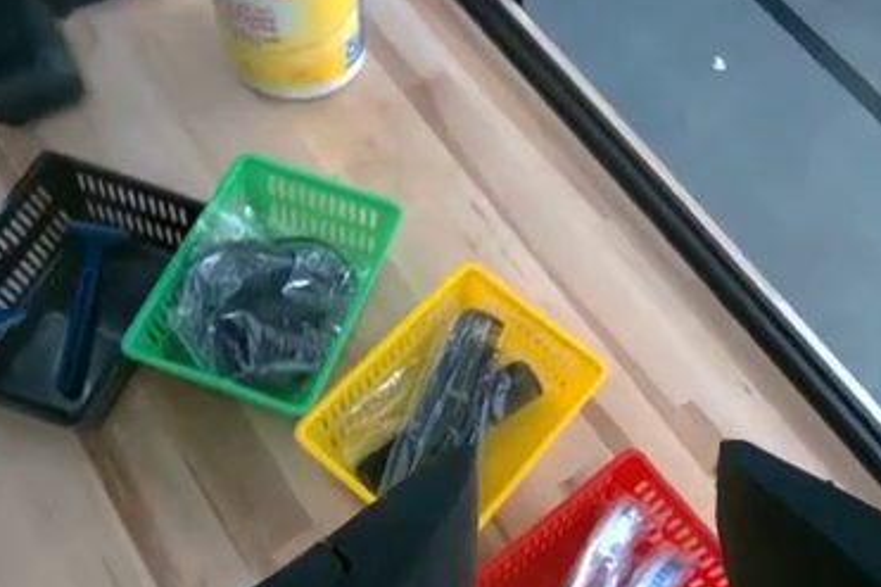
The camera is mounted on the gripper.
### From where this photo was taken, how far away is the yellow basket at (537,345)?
Maybe 484 millimeters.

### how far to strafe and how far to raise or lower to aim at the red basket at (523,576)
Jog 17 millimeters to the left and 234 millimeters down.

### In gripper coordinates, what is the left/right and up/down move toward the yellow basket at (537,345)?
Aligning the claw with the yellow basket at (537,345) in the tool frame takes 9 millimeters to the left and 118 millimeters down.

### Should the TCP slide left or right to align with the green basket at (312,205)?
Pretty sure it's left.

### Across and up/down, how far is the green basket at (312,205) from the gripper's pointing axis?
The in-plane displacement from the gripper axis to the green basket at (312,205) amounts to 158 millimeters to the left and 40 millimeters down.

